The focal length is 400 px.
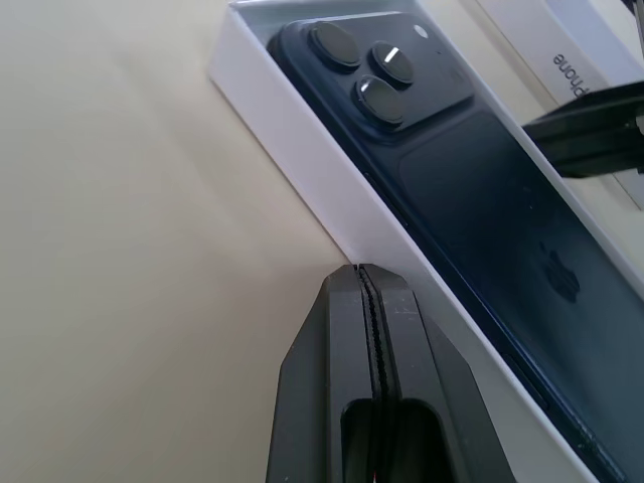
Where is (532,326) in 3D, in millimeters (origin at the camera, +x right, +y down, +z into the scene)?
(51, 20, 94)

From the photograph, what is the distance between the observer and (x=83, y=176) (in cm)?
8.6

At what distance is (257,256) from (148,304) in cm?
2.7

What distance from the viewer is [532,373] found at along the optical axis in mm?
88

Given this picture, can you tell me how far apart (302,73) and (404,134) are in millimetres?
31

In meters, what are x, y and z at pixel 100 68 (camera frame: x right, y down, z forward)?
(-0.055, -0.044, 0.099)

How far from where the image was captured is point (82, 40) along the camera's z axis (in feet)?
0.326

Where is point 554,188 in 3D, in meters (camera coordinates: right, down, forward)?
(0.082, -0.020, 0.137)

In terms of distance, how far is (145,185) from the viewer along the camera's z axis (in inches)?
3.59

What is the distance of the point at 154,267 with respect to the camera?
84 mm

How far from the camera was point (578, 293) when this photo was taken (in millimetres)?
112

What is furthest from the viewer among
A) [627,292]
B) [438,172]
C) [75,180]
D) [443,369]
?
[627,292]

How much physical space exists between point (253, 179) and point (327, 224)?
0.075 ft

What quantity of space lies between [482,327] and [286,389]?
5.2 centimetres

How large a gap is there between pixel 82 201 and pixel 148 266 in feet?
0.065

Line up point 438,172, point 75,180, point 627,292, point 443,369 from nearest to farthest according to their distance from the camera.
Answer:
point 443,369, point 75,180, point 438,172, point 627,292

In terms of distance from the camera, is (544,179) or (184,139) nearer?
(184,139)

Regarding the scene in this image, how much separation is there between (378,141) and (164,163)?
0.053 metres

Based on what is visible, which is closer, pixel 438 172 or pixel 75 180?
pixel 75 180

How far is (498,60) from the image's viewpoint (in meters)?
0.230

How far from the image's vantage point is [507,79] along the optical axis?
8.84 inches

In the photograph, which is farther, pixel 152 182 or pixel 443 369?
pixel 152 182

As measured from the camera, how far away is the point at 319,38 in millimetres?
100
